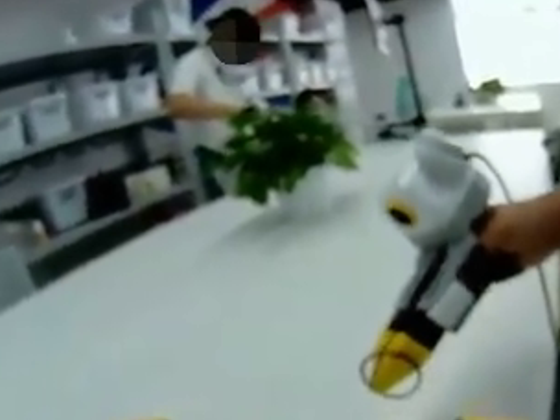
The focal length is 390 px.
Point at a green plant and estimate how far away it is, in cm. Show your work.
Location: (269, 150)
Edges: (223, 169), (336, 125)
Apparent span = √((336 − 223)² + (169 − 125)²) = 121 px
Physical span ≈ 29.5 cm
Depth = focal length × physical span / apparent span = 390 × 29.5 / 121 = 95.1 cm
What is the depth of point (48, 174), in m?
2.210
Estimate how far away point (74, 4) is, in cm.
214.7
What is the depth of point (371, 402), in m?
0.365
